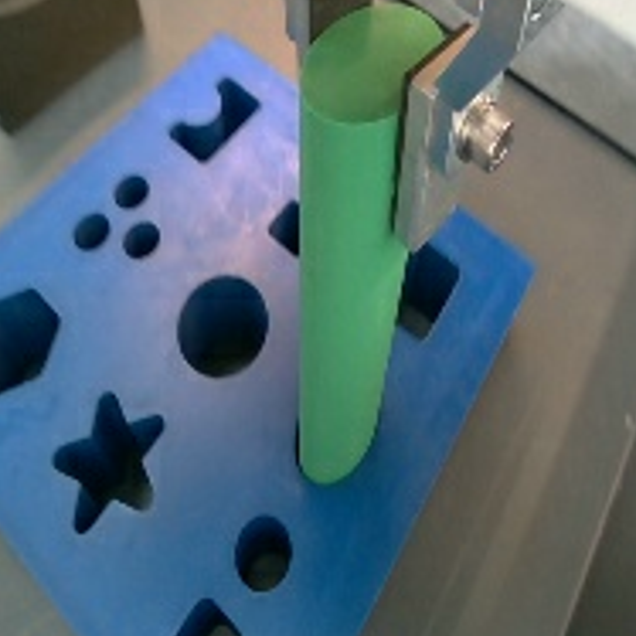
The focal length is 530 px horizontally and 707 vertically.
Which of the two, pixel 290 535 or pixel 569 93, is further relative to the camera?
pixel 569 93

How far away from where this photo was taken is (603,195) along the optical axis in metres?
0.368

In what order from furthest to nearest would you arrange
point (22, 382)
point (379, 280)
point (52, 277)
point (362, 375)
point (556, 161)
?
point (556, 161), point (22, 382), point (52, 277), point (362, 375), point (379, 280)

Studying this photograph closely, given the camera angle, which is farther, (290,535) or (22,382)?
(22,382)

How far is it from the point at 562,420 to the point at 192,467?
207mm

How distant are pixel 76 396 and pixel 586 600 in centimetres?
25.8

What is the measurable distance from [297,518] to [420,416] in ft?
0.217

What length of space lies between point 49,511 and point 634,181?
39.6 cm

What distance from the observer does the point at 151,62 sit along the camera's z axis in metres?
0.404

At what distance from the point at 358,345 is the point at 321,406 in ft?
0.113

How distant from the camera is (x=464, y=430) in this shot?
0.299 m

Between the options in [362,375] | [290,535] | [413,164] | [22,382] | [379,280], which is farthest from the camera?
[22,382]

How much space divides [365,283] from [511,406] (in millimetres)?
190

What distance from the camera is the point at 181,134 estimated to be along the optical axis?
0.321 metres

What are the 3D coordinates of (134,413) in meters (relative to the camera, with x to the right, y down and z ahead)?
(-0.083, 0.032, 0.246)

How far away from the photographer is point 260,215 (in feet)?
0.950

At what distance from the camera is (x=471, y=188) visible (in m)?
0.366

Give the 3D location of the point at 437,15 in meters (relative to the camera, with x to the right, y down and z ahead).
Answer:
(0.099, -0.189, 0.429)

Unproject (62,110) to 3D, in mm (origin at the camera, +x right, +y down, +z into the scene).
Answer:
(-183, -112, 382)

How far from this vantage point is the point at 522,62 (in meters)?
0.403

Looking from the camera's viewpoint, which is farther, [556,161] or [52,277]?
[556,161]

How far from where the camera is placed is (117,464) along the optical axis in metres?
0.273

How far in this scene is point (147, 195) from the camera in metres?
0.300
